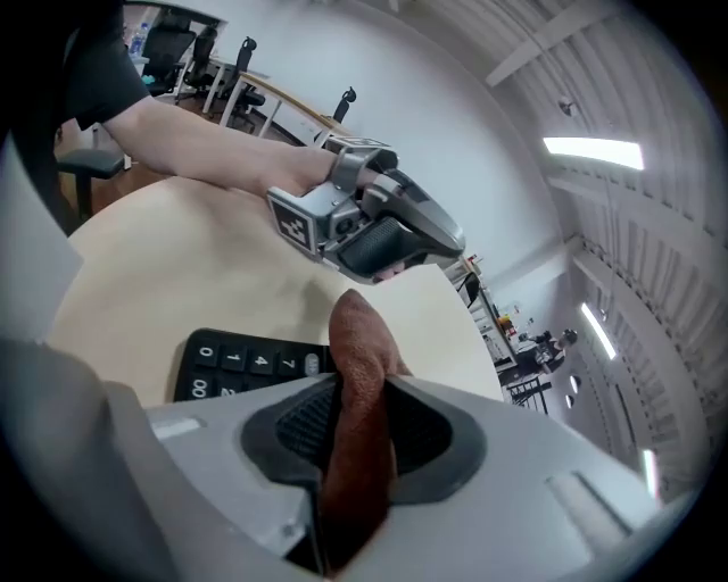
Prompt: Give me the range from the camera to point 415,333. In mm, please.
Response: About 294 mm

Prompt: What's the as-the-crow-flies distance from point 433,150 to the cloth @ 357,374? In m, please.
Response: About 3.15 m

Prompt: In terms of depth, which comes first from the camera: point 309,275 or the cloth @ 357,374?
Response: The cloth @ 357,374

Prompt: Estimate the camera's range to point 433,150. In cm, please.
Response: About 209 cm

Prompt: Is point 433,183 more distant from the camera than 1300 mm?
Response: Yes

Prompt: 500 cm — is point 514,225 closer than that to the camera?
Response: Yes

